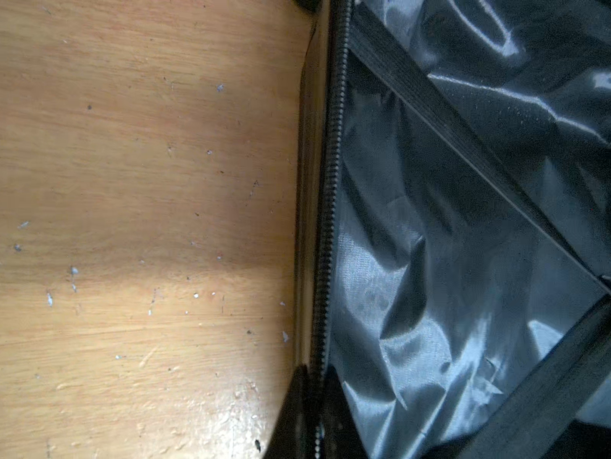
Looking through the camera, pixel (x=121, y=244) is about 0.147 meters away.
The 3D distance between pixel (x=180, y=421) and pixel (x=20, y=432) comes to 0.076 meters.
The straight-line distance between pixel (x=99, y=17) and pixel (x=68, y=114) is 0.058 meters.
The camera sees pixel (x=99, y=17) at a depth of 0.150 meters.
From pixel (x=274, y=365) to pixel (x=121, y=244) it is 0.118 meters.
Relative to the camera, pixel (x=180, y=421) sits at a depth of 0.153 meters.
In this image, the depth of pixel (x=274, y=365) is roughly 0.172 meters.
